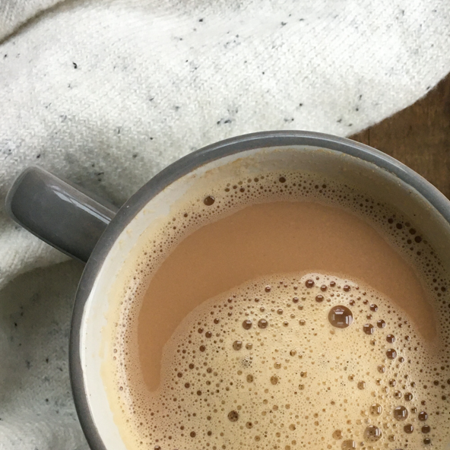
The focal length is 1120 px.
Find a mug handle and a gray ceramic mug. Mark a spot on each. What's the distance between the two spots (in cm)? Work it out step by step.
Mug handle: at (58, 211), depth: about 23.7 cm
Gray ceramic mug: at (251, 160), depth: about 24.8 cm
Gap across the image: about 4.2 cm
Depth gap = 24.8 - 23.7 = 1.1 cm
Total distance = sqrt(gap across the image^2 + depth gap^2) = sqrt(4.2^2 + 1.1^2) = 4.3 cm
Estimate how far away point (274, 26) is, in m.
0.283
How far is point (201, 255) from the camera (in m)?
0.257
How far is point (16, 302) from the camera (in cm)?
29.7
